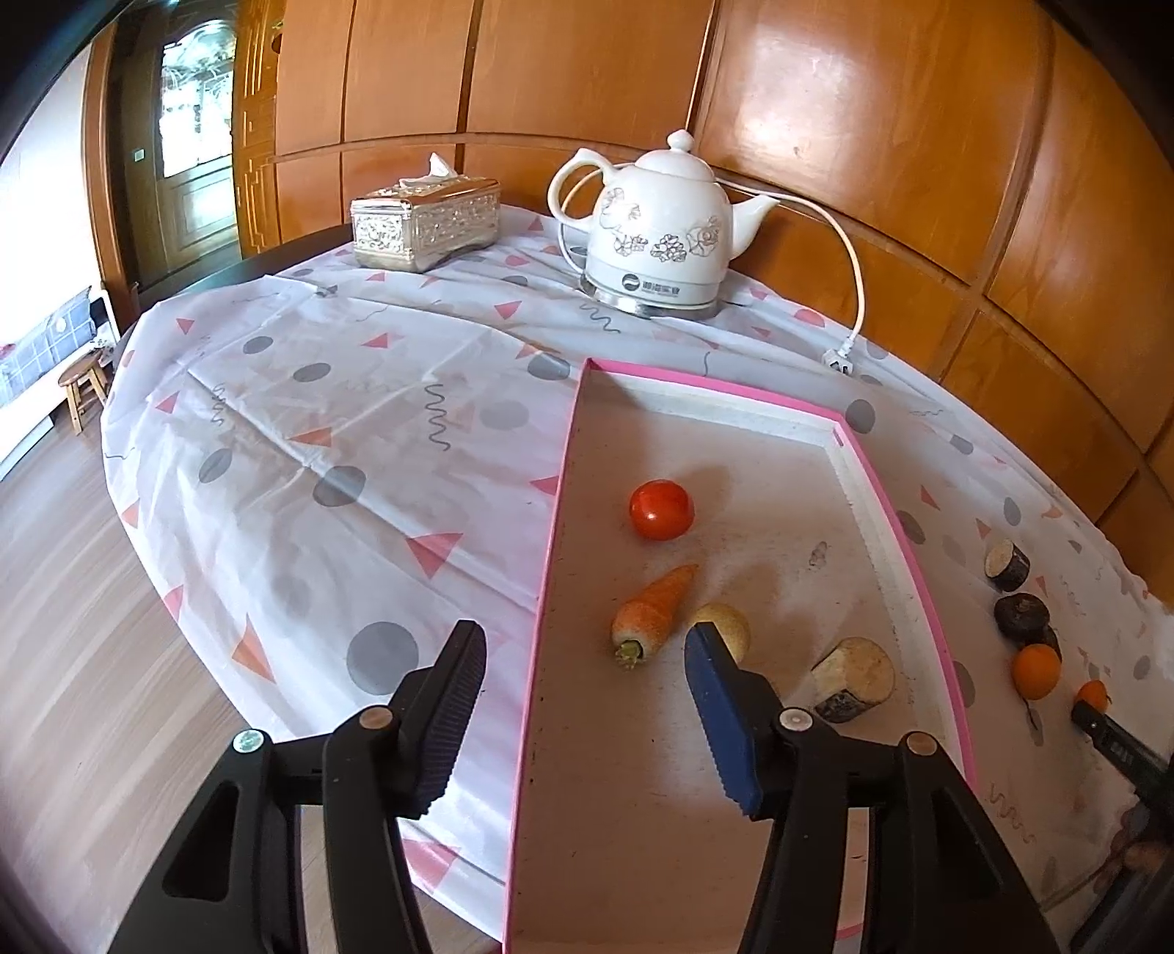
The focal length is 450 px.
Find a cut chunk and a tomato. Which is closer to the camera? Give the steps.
Cut chunk: at (855, 678), depth ~ 14.7 cm
Tomato: at (660, 509), depth ~ 20.0 cm
Compare the depths: 14.7 < 20.0
Closer: cut chunk
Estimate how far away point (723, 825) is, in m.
0.127
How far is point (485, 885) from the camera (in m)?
0.120
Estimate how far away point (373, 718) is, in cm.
7.1
